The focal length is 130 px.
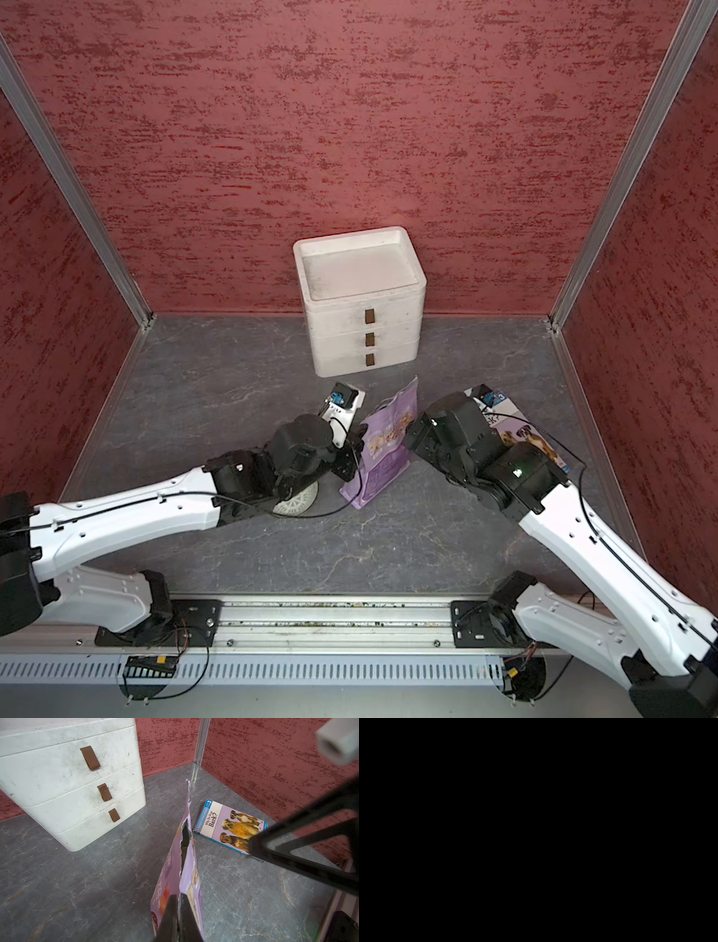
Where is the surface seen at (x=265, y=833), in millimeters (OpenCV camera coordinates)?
(82, 3, 117)

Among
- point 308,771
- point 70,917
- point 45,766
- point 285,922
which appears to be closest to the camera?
point 45,766

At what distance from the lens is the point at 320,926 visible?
0.295 m

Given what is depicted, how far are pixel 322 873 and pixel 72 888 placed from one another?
1.347ft

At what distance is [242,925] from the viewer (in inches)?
11.10

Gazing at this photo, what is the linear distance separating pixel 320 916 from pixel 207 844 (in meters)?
0.315

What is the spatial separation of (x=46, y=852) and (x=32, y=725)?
0.926 ft

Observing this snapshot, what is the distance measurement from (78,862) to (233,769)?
0.692 m

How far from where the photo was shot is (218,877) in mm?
339

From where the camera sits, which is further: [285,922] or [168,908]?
[285,922]

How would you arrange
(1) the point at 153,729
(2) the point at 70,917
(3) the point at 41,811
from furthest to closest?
(1) the point at 153,729 → (2) the point at 70,917 → (3) the point at 41,811

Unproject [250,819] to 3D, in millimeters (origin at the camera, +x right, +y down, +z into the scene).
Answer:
(259, -32, 452)

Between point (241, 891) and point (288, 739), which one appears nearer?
point (241, 891)

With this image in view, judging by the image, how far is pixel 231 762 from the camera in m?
0.601

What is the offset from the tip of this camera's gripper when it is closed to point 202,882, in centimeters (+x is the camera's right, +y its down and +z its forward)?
(6.5, 7.8, 23.4)

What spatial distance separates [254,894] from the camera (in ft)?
1.064

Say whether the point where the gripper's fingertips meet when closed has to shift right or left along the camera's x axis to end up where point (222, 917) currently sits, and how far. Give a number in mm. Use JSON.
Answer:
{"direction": "right", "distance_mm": 102}

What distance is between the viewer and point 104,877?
31.2 centimetres

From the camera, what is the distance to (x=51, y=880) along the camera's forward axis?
0.295 m

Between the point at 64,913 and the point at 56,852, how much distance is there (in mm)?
158

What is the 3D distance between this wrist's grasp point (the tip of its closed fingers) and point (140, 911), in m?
0.233

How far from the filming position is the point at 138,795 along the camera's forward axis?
1.364 ft

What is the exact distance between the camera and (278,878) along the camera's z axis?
355 mm

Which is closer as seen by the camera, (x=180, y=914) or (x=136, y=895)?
(x=180, y=914)

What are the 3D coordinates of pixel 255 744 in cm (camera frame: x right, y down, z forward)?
(30.5, -31.3, 49.5)

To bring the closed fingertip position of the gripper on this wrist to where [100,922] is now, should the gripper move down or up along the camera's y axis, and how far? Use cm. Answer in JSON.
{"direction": "down", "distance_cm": 13.1}

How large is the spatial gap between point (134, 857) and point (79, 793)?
7.48 inches
